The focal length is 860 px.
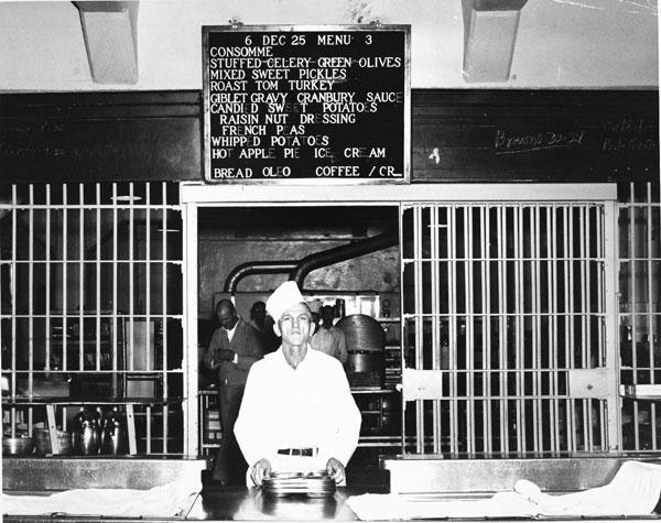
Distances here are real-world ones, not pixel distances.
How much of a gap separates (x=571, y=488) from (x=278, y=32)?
3.33 m

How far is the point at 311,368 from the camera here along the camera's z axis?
12.7 feet

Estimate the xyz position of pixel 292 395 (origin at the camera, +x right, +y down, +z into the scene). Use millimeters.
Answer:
(-170, 599, 3838)

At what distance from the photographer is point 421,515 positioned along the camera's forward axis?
2652 millimetres

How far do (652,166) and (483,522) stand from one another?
12.3 ft

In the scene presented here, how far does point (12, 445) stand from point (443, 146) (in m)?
3.17

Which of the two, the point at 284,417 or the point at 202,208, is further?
the point at 202,208

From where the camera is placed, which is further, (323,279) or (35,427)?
(323,279)

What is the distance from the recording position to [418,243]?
17.9ft

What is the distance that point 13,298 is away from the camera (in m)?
5.36

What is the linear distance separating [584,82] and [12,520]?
4351mm

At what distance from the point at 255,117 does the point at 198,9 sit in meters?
0.79

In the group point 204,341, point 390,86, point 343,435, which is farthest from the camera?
point 204,341

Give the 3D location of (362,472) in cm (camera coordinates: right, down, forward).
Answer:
(28, 181, 738)

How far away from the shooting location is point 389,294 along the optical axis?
33.9ft

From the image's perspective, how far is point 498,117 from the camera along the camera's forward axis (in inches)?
215

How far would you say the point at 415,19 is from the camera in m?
5.41

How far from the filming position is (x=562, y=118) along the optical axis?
17.9 feet

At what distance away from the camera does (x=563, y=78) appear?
5.46 m

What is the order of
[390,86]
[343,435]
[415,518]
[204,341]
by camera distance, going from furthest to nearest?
[204,341] > [390,86] > [343,435] > [415,518]

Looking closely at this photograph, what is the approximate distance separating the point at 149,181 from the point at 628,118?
3.09 metres

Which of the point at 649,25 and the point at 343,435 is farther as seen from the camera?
the point at 649,25

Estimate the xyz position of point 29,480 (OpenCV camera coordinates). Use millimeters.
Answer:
(-1090, 793, 3113)
